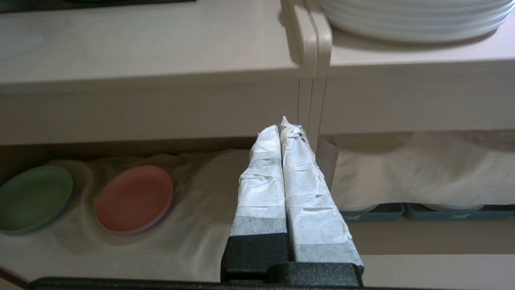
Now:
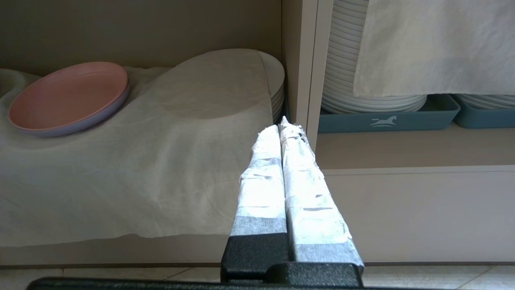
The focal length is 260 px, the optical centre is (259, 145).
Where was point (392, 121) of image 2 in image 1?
[358, 218]
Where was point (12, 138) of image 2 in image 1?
[101, 234]
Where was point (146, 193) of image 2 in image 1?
[189, 269]
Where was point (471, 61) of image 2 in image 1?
[405, 190]
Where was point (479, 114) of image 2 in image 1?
[417, 213]
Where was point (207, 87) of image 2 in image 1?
[228, 190]
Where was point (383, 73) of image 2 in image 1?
[348, 195]
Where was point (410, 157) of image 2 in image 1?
[367, 246]
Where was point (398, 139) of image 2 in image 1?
[361, 230]
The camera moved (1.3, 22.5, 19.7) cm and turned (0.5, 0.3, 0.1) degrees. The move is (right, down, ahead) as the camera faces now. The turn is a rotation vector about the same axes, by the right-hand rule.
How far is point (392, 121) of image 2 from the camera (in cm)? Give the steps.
Match in image 1: (358, 218)
Lens distortion: small
With the camera's turn undone = (358, 218) rotated by (-0.5, -0.3, -0.1) degrees = (357, 220)
Disparity in y = 220 - 121 = 99 px
Pixels from centre = 220 - 145 = 75 px
Depth = (focal length * move down - pixels from centre * move ahead) / disparity = (260 * 22.5 - 75 * 19.7) / 99 = (5850 - 1477.5) / 99 = 4372.5 / 99 = 44.2 cm
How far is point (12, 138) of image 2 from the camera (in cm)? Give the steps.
Match in image 1: (101, 234)
Lens distortion: small
With the camera's turn undone = (101, 234) rotated by (-0.5, -0.3, -0.1) degrees = (99, 237)
Disparity in y = 237 - 138 = 99 px
Pixels from centre = 237 - 145 = 92 px
Depth = (focal length * move down - pixels from centre * move ahead) / disparity = (260 * 22.5 - 92 * 19.7) / 99 = (5850 - 1812.4) / 99 = 4037.6 / 99 = 40.8 cm
